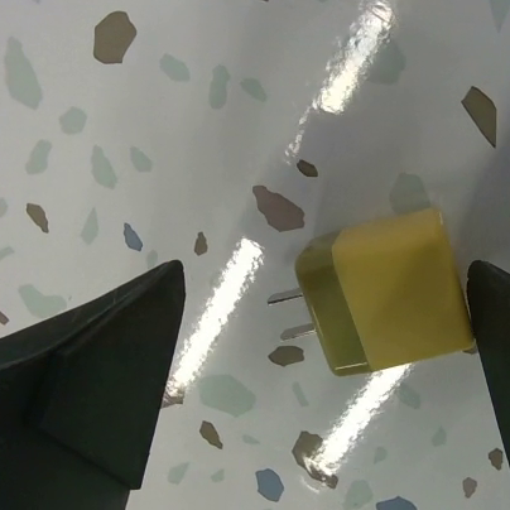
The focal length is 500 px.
How far is the yellow charger block from my fingertips? A rough figure will do.

2 centimeters.

